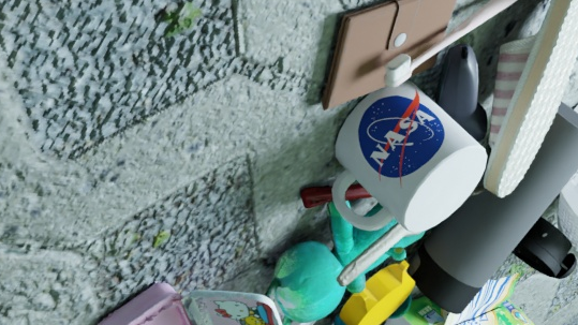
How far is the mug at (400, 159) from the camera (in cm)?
81.9
